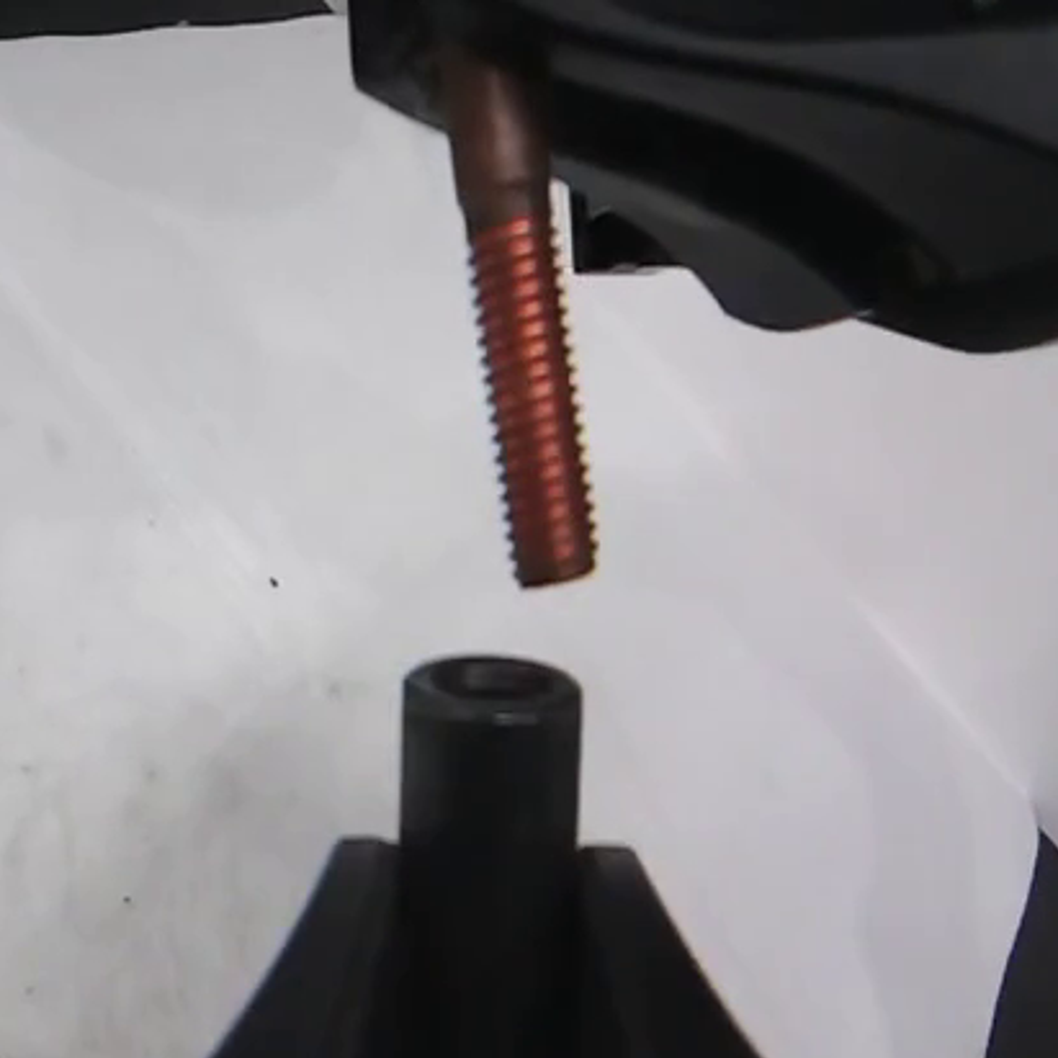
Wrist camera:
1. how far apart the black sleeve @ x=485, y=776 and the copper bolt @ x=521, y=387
3.2 cm
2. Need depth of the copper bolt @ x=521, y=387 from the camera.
10.4 cm
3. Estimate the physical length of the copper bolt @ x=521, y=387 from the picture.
4.1 cm
